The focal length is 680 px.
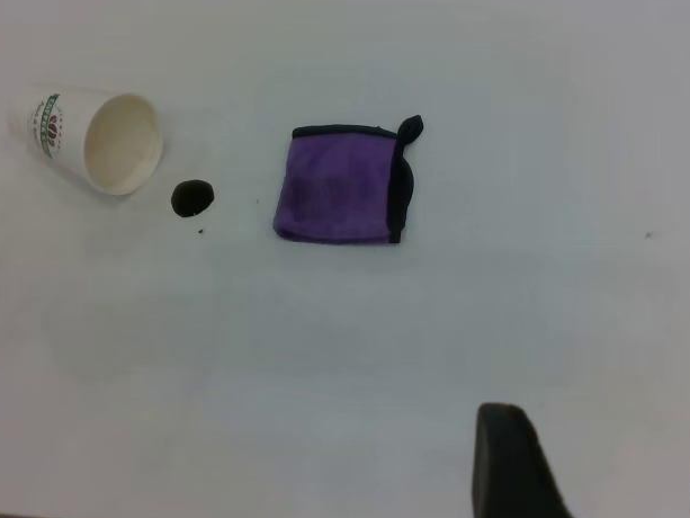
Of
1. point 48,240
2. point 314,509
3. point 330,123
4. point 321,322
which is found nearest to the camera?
point 314,509

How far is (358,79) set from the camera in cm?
67.8

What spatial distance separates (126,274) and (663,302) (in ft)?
1.401

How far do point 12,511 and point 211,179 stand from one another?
0.307m

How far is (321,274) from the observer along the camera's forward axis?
559 mm

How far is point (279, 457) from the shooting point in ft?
1.576

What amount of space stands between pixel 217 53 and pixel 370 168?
229 mm

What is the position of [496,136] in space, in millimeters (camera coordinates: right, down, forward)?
(138, -111, 627)

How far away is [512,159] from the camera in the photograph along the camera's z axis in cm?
61.2

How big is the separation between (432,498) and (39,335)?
0.328m

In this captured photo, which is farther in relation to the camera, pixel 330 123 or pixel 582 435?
pixel 330 123

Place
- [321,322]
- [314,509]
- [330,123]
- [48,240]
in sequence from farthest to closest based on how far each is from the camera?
[330,123], [48,240], [321,322], [314,509]

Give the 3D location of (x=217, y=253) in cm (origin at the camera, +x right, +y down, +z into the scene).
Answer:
(-10.7, -0.4, 57.7)

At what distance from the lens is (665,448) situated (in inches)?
18.45

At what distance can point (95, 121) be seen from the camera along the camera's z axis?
563 millimetres

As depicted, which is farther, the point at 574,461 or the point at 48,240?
the point at 48,240

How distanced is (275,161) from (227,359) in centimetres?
19.9

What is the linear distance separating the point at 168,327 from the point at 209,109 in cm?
23.6

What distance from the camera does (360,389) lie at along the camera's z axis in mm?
504

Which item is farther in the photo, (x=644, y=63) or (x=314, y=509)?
(x=644, y=63)

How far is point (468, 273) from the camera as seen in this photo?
0.552 meters

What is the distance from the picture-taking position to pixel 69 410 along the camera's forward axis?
1.672 ft

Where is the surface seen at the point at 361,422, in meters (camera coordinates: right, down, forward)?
(0.012, 0.118, 0.490)
